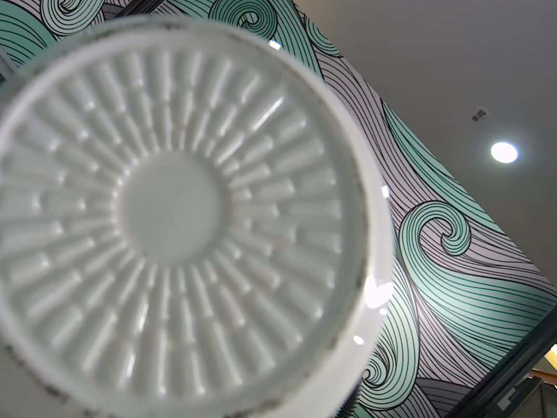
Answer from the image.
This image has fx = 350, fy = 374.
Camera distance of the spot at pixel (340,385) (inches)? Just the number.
2.4
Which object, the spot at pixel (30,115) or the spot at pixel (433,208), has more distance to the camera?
spot at pixel (433,208)
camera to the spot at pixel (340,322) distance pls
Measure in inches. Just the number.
2.4
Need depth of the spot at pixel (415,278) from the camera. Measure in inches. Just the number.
32.1
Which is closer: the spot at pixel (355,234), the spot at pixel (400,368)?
spot at pixel (355,234)
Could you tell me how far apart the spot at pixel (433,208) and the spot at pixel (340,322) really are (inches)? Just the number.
33.3
